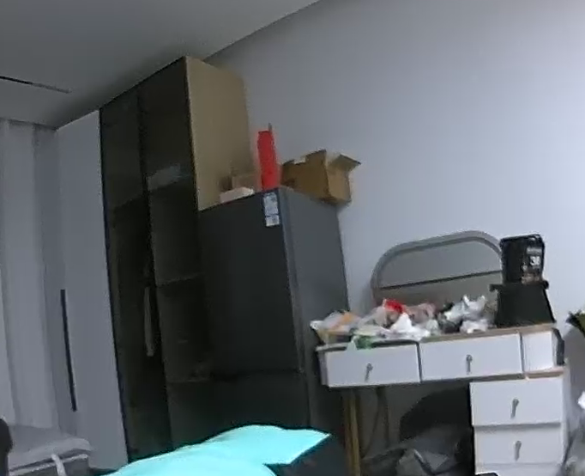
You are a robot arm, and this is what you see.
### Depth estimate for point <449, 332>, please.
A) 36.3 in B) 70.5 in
B)

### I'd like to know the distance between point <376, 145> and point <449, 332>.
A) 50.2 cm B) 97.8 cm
B)

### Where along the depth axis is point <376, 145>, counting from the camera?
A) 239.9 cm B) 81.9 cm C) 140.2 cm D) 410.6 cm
A)

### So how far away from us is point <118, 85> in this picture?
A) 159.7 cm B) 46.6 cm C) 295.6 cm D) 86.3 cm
C)

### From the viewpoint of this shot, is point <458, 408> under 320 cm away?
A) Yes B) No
A)

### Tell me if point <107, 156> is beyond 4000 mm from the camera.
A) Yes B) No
B)

